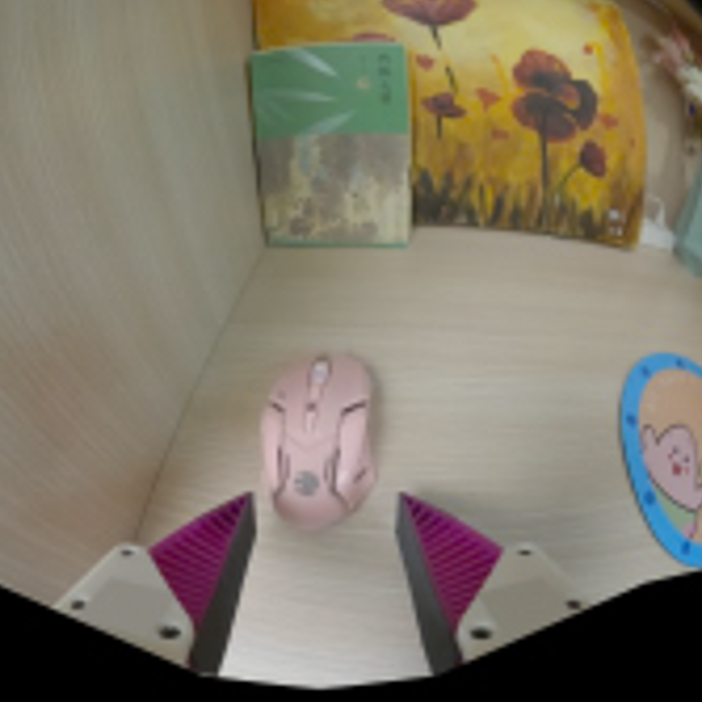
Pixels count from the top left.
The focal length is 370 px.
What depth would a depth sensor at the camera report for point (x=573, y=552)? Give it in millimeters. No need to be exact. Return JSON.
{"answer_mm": 164}

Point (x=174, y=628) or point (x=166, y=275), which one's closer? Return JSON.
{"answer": "point (x=174, y=628)"}

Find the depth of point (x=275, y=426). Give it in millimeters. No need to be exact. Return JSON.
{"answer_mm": 208}

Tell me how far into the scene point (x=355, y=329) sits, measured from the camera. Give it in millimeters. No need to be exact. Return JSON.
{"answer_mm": 310}

